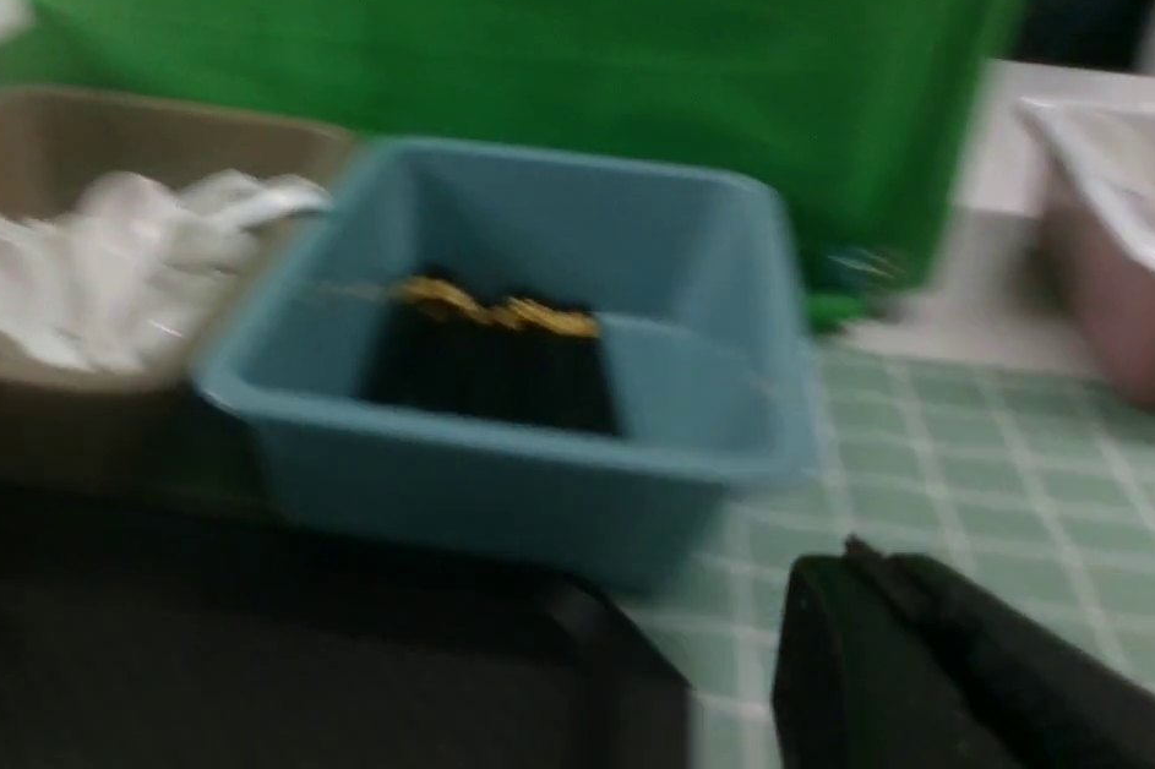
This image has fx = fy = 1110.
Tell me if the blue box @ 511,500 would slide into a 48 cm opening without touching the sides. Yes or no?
yes

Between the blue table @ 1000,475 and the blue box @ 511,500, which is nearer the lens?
the blue box

